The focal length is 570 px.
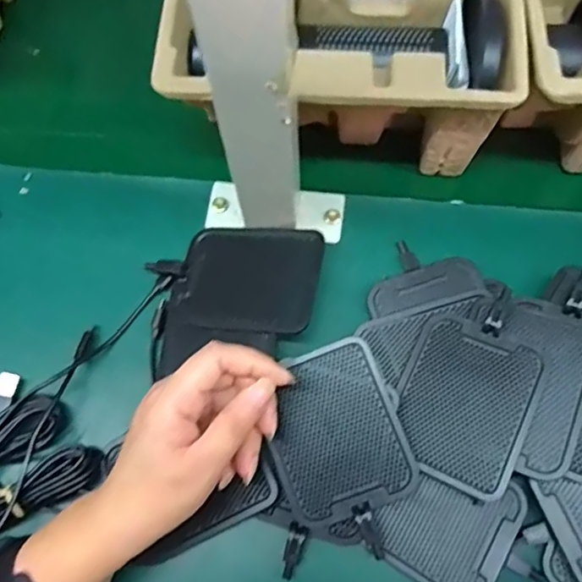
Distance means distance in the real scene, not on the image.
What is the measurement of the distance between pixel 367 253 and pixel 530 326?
120 mm

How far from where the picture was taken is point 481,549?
33.3 cm

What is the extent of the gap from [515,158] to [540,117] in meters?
0.03

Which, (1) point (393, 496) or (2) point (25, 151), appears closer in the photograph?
(1) point (393, 496)

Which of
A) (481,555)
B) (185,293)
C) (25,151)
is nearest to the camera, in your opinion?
(481,555)

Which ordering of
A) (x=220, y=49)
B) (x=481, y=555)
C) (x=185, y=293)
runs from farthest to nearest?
(x=185, y=293)
(x=481, y=555)
(x=220, y=49)

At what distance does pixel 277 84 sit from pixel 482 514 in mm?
271

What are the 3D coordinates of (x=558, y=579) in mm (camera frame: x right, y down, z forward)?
(156, 169, 331)

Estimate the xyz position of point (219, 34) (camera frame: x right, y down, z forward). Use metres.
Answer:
(-0.029, -0.104, 0.230)

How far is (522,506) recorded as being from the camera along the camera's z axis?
337mm

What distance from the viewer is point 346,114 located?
0.42 metres

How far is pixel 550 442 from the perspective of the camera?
13.00 inches

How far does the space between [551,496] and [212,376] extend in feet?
0.69

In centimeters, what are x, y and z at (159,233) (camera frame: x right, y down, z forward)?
(-10.7, -4.7, 46.2)

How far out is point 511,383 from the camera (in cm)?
34.7

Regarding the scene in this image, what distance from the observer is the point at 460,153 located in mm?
402

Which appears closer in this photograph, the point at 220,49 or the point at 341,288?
the point at 220,49

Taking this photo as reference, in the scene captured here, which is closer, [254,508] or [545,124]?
[254,508]

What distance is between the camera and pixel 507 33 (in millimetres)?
349

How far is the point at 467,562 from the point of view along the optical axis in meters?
0.33

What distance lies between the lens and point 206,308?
1.264 feet

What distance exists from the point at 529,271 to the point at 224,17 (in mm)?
284

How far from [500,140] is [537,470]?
9.96 inches
